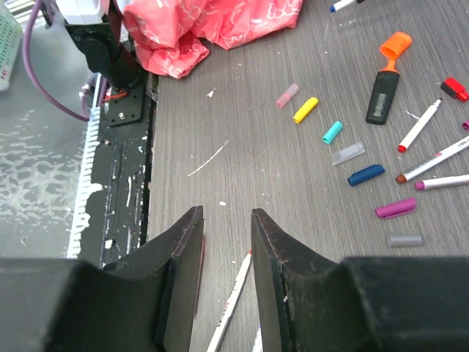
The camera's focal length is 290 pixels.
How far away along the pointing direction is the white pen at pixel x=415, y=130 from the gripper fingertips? 0.186 meters
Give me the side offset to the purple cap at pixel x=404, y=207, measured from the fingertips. right by 0.196 meters
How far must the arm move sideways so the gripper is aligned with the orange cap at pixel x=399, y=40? right by 0.232 meters
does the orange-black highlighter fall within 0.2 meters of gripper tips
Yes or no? no
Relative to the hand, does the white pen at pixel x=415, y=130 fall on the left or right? right
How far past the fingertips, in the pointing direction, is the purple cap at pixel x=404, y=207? 0.098 meters
